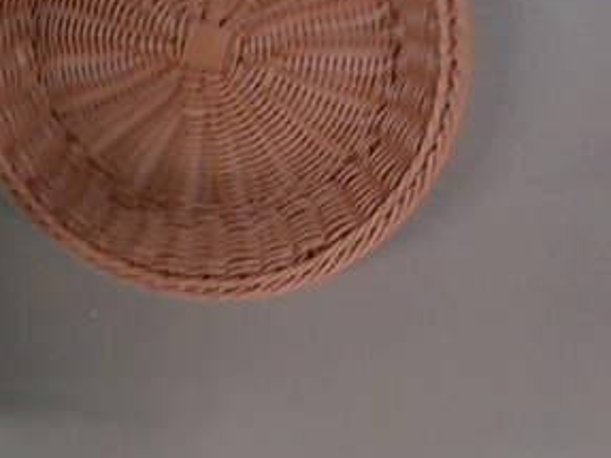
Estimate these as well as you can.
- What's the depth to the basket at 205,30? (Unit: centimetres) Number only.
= 48.4
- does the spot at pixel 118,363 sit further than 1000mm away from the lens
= No
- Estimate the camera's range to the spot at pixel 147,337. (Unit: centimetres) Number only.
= 58.5
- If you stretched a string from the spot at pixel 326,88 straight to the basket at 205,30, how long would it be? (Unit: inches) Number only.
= 3.1
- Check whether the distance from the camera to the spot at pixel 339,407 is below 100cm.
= Yes
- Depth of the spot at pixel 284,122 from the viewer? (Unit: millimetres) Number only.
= 502
